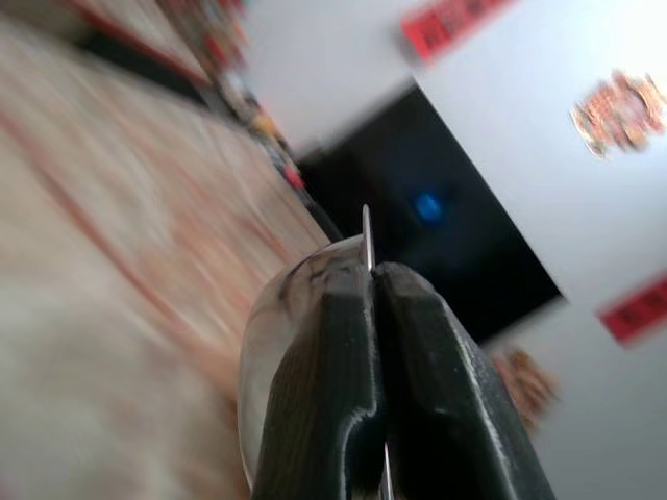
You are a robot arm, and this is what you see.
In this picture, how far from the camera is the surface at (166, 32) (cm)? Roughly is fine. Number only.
92
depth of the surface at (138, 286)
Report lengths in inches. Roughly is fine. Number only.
11
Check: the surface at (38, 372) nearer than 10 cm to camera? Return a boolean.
False
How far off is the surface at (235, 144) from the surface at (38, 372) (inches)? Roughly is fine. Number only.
28
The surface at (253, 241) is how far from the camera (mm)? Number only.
547
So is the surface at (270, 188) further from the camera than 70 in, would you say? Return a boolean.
False
